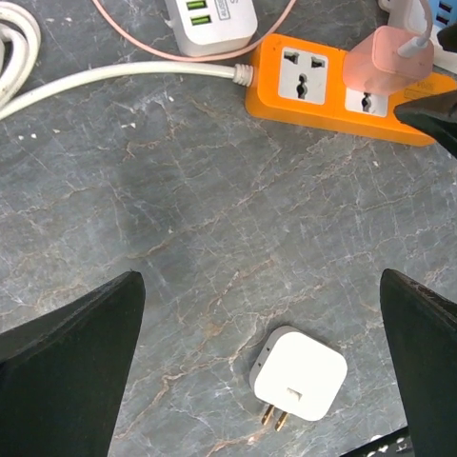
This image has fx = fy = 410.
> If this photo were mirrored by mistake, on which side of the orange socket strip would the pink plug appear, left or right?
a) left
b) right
a
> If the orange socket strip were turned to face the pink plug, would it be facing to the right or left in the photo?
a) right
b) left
a
